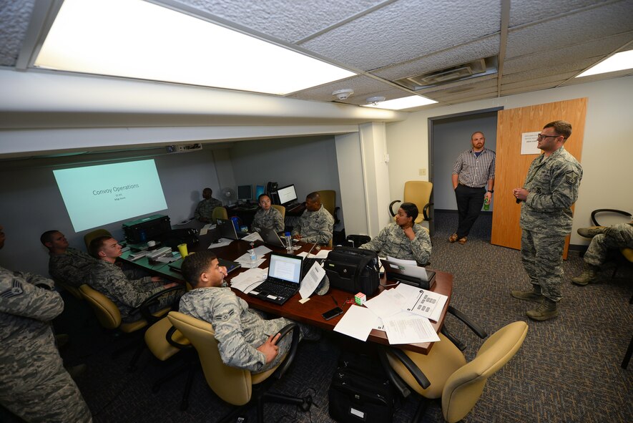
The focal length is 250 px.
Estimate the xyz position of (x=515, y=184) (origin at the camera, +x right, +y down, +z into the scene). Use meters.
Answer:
(2.85, -0.39, 3.57)

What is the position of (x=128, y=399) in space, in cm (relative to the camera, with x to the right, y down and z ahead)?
(-157, 157, 208)

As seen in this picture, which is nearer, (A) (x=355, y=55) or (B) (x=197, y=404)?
(A) (x=355, y=55)

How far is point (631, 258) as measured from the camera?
8.14 ft

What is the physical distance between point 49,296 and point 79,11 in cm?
185

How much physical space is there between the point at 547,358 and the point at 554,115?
9.49 feet

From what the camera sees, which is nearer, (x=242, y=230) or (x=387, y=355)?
(x=387, y=355)

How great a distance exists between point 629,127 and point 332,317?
424 centimetres

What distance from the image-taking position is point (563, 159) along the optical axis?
2129 millimetres

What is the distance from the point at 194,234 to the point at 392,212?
3.17 metres

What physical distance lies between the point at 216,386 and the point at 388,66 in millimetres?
2237

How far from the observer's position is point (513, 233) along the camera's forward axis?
371 centimetres

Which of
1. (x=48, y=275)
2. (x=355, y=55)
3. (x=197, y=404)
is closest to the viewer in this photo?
(x=355, y=55)

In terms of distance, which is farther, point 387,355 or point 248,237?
point 248,237

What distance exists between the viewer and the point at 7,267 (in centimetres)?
361

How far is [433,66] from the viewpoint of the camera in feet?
5.02

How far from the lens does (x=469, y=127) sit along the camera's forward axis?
16.1 ft

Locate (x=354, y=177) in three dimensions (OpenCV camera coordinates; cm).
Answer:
(62, -55, 405)

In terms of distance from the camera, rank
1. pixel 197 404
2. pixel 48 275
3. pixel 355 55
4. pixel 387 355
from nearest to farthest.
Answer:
1. pixel 355 55
2. pixel 387 355
3. pixel 197 404
4. pixel 48 275

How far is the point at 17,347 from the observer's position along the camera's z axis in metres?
1.51

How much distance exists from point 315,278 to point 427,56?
1.60 metres

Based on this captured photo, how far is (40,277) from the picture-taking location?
6.03ft

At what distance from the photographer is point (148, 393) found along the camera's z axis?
2.12m
